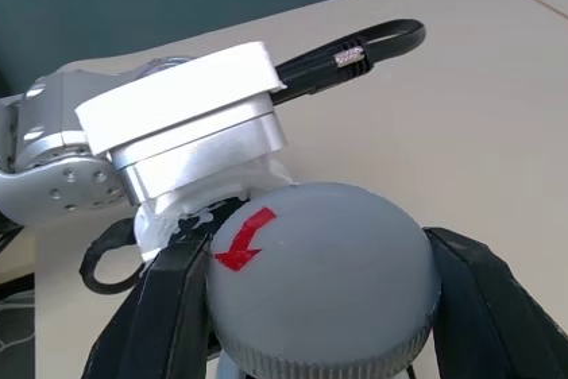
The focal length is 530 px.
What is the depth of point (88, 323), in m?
0.38
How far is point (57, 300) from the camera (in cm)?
39.6
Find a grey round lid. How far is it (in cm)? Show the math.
Location: (324, 278)
Edges: (208, 289), (439, 289)
Apparent size = 439 - 208 = 231 px
True size ≈ 4.9 cm
Distance from the camera = focal length × true size / apparent size = 530 × 4.9 / 231 = 11.2 cm
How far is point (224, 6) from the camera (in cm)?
125.9
